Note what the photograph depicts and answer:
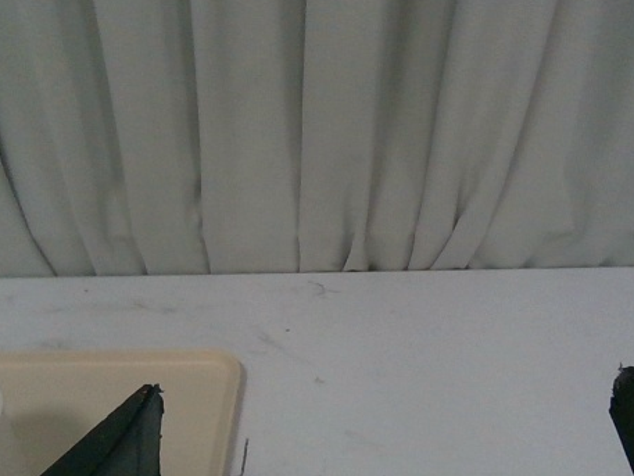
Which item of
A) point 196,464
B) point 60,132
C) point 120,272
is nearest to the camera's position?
point 196,464

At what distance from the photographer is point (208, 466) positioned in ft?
1.311

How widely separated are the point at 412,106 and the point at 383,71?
50 mm

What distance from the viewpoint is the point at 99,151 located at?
53.4cm

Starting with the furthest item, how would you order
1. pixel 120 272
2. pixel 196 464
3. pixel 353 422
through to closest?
pixel 120 272, pixel 353 422, pixel 196 464

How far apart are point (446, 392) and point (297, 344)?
146mm

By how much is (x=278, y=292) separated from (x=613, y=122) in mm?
378

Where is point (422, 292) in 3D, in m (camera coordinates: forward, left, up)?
(0.608, -0.116, -0.060)

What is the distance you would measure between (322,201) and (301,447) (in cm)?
25.3

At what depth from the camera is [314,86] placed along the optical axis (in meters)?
0.501

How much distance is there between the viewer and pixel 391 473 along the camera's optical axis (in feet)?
1.293

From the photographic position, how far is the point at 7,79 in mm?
503

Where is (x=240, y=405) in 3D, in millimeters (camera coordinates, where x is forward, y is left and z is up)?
(456, 64, -140)

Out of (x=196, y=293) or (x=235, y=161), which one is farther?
(x=196, y=293)

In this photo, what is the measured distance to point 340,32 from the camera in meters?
0.476

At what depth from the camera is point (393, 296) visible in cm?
60.0

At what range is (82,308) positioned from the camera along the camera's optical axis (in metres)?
0.585

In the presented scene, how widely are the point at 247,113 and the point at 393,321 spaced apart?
9.78 inches

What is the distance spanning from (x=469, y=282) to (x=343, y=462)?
293 mm

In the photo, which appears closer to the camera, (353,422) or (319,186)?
(353,422)

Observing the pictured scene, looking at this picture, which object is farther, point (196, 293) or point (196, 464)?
point (196, 293)

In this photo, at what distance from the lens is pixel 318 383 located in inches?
18.86

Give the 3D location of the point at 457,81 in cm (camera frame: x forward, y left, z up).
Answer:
(49.8, -12.5, 14.0)
